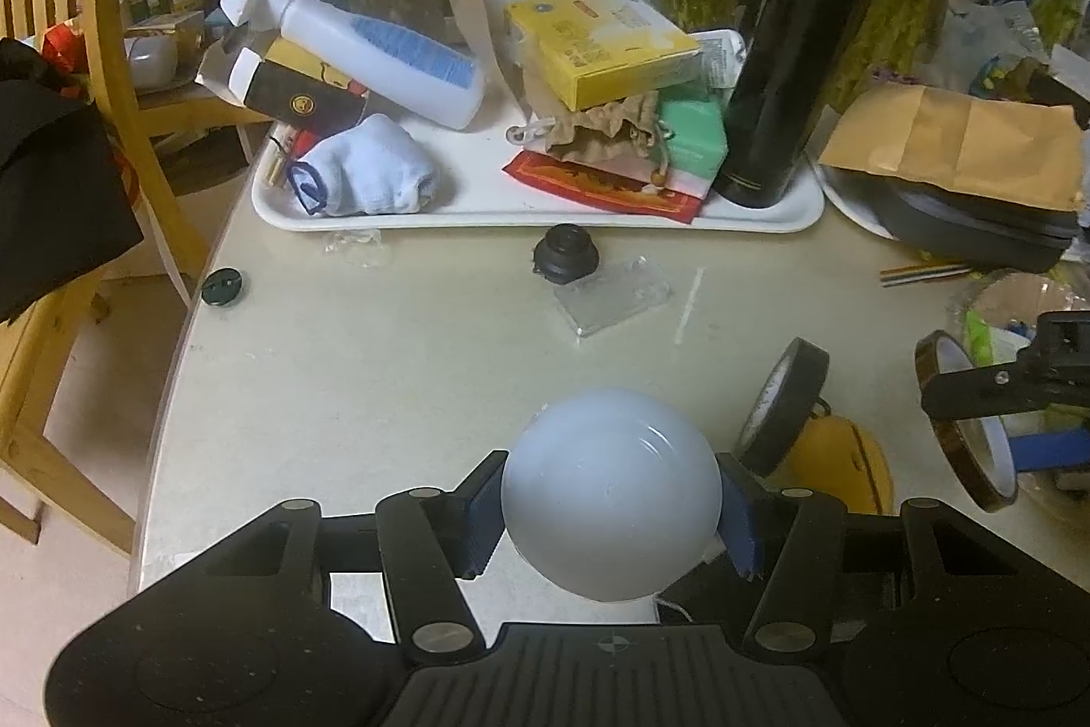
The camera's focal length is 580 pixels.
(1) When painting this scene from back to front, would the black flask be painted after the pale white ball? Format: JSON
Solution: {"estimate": "no"}
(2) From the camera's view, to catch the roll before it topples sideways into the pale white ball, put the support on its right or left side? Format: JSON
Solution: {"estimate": "left"}
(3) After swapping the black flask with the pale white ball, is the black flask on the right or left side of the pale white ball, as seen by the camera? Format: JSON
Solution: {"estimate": "left"}
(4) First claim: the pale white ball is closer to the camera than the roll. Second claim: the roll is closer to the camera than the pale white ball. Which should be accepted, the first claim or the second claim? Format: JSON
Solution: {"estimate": "the first claim"}
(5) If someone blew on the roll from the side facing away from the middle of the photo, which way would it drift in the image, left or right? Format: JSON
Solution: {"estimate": "left"}
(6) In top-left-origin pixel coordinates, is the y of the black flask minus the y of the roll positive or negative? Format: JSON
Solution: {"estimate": "negative"}
